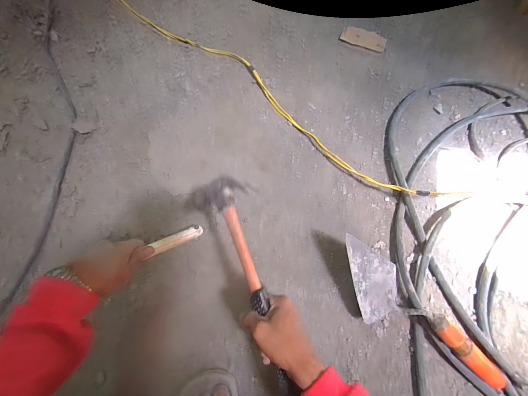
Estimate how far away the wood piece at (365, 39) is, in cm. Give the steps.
Endpoints: (341, 33), (385, 46)
Actual span ≈ 11.7 cm
Span in pixels = √((385 - 341)² + (46 - 33)²) = 46 px
Focal length ≈ 260 px
Depth = focal length × actual span / span in pixels = 260 × 11.7 / 46 = 66.1 cm
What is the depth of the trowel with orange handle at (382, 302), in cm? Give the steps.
Endpoints: (345, 235), (502, 390)
Actual span ≈ 36.1 cm
Span in pixels = √((502 - 345)² + (390 - 235)²) = 221 px
Depth = focal length × actual span / span in pixels = 260 × 36.1 / 221 = 42.5 cm
